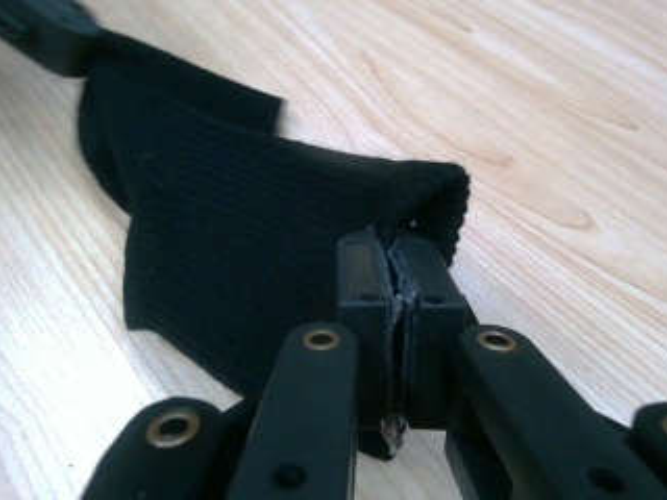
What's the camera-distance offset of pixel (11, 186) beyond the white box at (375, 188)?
I can't tell, because I don't see any white box.
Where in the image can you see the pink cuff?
I can't answer that: there isn't a pink cuff in the photo.
Compute the depth of the ribbed cuff at (417, 196) in camera coordinates.
119 mm.
